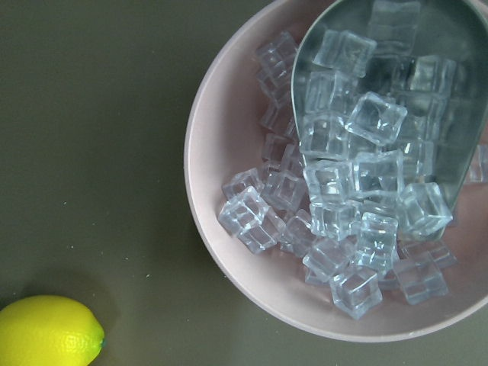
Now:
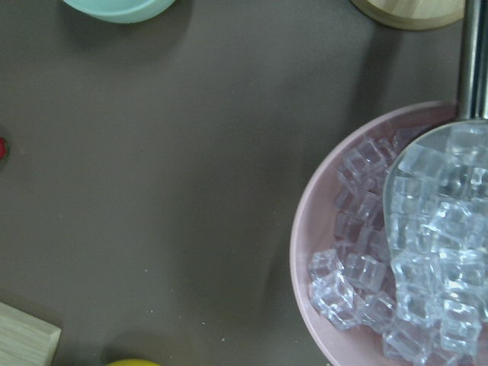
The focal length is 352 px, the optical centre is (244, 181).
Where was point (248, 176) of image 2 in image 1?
[172, 98]
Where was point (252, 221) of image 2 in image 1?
[177, 148]
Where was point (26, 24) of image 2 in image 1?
out of view
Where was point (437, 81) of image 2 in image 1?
out of view
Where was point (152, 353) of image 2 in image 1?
[74, 291]
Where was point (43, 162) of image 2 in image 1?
out of view
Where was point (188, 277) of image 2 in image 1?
[110, 209]
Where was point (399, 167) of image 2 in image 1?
[313, 60]
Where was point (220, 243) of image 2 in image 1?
[143, 172]
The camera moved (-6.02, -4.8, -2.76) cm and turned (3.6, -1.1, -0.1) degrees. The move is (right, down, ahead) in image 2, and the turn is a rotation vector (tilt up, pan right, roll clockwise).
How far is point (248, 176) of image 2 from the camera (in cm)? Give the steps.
Same point in image 1: (172, 98)
Lens distortion: small
With the camera's turn undone = (172, 98) rotated by (-3.6, 1.1, 0.1) degrees = (180, 121)
Shift in x = 180 - 248 = -68 px
Pixels from centre = 180 - 244 = -64 px
Depth = (focal length · move right - pixels from centre · move ahead) / shift = (352 · (-6.02) - (-64) · (-2.76)) / (-68) = (-2119.04 - 176.64) / (-68) = -2295.68 / (-68) = 33.8 cm
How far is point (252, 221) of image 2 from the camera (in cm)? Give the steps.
Same point in image 1: (177, 148)
Lens distortion: small
With the camera's turn undone = (177, 148) rotated by (-3.6, 1.1, 0.1) degrees = (184, 170)
Shift in x = 184 - 252 = -68 px
Pixels from centre = 184 - 244 = -60 px
Depth = (focal length · move right - pixels from centre · move ahead) / shift = (352 · (-6.02) - (-60) · (-2.76)) / (-68) = (-2119.04 - 165.6) / (-68) = -2284.64 / (-68) = 33.6 cm
